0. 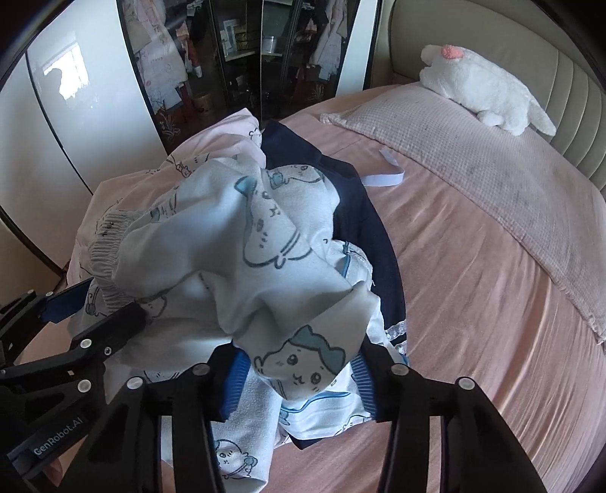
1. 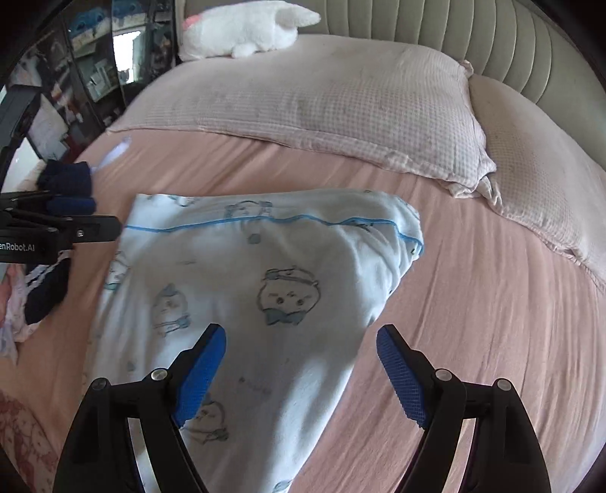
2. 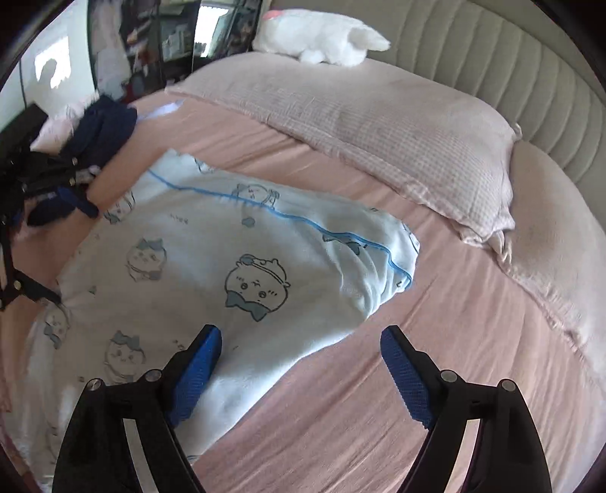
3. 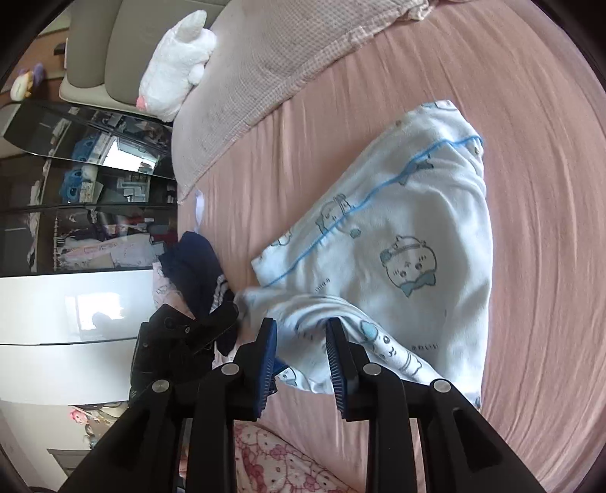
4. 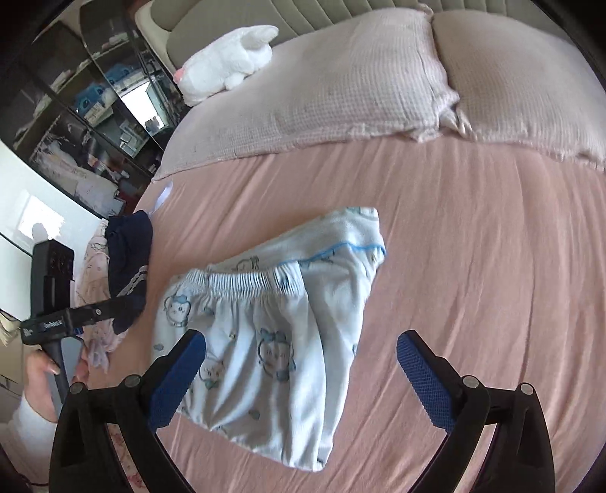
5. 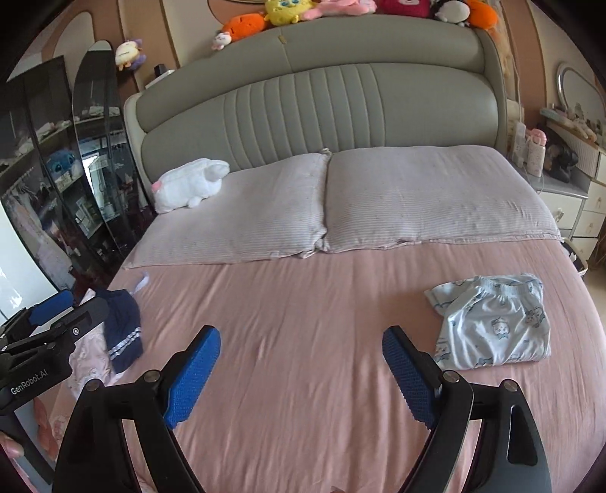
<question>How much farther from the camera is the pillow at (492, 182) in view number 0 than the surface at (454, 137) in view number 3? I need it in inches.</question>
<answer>5.3 inches</answer>
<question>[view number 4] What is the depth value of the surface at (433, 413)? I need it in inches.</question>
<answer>Approx. 2.4 inches</answer>
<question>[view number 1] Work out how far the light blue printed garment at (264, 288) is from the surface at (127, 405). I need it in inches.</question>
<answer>Approx. 4.0 inches</answer>
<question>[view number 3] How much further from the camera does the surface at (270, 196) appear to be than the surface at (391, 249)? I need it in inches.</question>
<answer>Approx. 4.6 inches</answer>
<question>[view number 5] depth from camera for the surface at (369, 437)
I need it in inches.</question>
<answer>Approx. 9.3 inches</answer>
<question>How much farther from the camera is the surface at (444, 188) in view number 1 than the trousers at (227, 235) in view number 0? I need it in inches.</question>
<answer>3.5 inches</answer>
